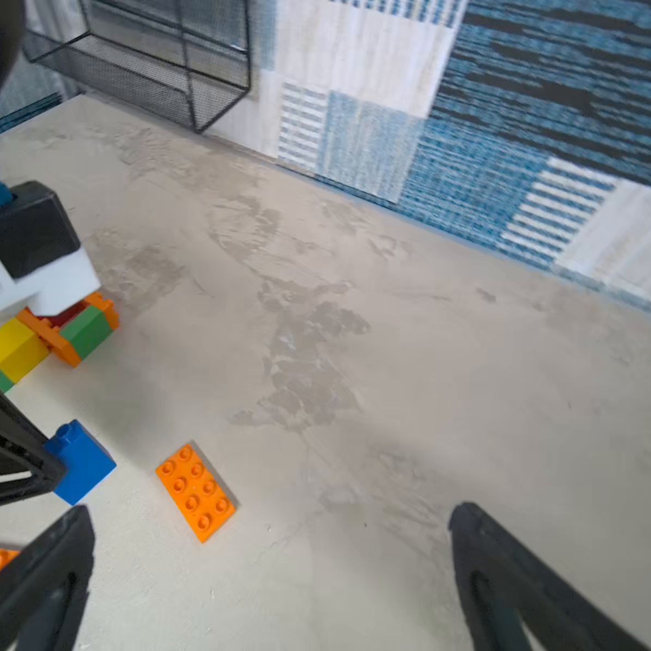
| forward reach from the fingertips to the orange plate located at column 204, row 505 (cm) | 13.1 |
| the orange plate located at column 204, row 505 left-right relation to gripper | left |
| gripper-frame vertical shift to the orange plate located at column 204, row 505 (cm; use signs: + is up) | -15.6 |
